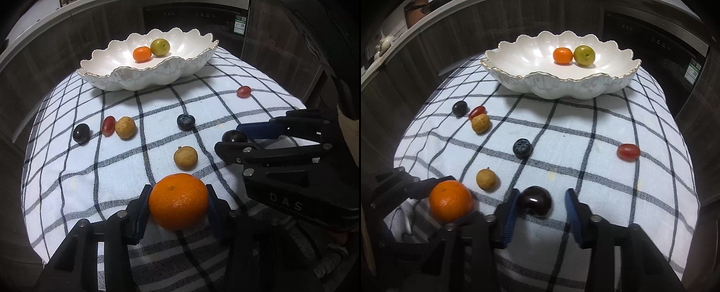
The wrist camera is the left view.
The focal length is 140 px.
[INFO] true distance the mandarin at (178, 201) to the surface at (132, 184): 6 cm
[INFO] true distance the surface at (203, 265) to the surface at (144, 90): 25 cm
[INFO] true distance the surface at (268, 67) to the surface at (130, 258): 67 cm
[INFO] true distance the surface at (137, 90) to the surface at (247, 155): 18 cm
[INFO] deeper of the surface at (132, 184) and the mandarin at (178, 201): The surface at (132, 184)
